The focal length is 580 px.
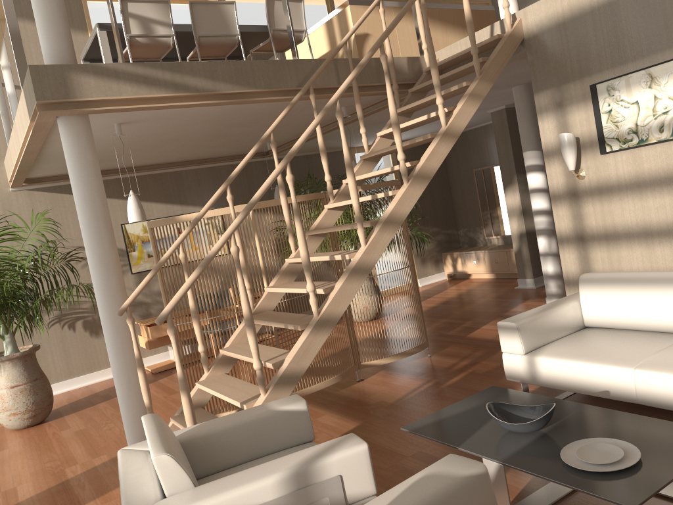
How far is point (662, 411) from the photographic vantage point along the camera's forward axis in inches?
131

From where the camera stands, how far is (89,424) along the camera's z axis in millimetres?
5237

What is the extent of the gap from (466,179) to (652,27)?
6.11 metres

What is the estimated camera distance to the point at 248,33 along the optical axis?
5.91 meters

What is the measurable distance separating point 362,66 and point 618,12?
1742mm

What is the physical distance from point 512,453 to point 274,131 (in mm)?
4877

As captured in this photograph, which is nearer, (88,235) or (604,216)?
(88,235)

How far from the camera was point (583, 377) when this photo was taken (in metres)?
3.25

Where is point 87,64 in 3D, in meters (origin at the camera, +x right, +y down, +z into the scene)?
(-1.62, -1.22, 3.79)

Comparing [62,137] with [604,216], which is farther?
[604,216]

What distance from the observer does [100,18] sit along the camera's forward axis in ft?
24.5

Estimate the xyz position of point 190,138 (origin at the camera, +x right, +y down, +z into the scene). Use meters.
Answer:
(-1.50, -1.17, 5.99)

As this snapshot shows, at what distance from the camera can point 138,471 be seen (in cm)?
234

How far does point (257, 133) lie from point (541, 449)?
485 cm

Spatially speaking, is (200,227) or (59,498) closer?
(59,498)

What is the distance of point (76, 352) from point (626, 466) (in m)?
6.26

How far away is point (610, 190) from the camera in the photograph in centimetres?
410

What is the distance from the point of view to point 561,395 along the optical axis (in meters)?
3.82

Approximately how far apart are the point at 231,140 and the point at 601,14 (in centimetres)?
403

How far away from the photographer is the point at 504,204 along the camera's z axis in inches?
362

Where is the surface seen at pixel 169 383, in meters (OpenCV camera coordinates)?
(-1.77, 1.39, 6.19)

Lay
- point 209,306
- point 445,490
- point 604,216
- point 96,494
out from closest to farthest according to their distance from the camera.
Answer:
point 445,490 → point 96,494 → point 604,216 → point 209,306

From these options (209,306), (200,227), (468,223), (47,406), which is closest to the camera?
(47,406)
